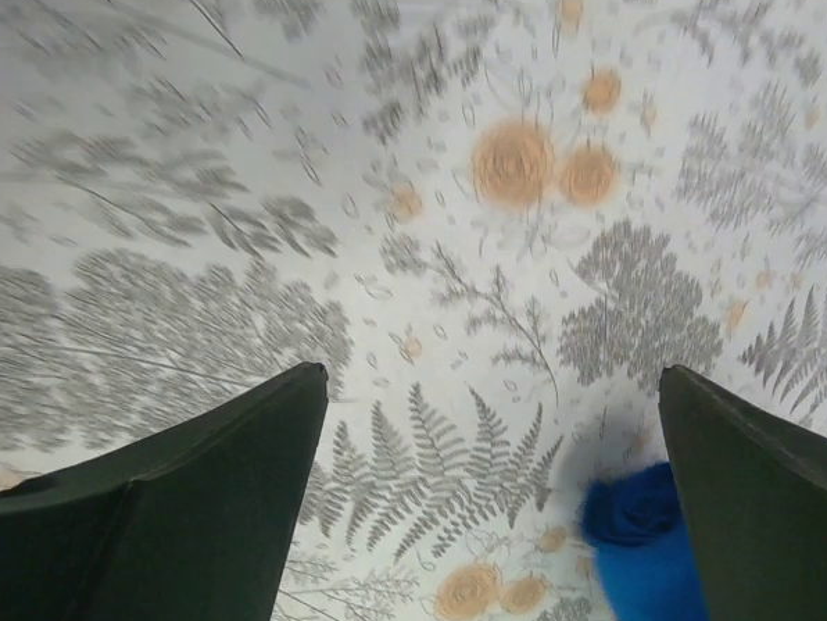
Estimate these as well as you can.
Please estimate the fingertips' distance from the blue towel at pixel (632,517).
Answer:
23.6 centimetres.
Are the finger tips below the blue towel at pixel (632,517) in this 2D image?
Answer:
No.
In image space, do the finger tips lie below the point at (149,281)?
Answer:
Yes.
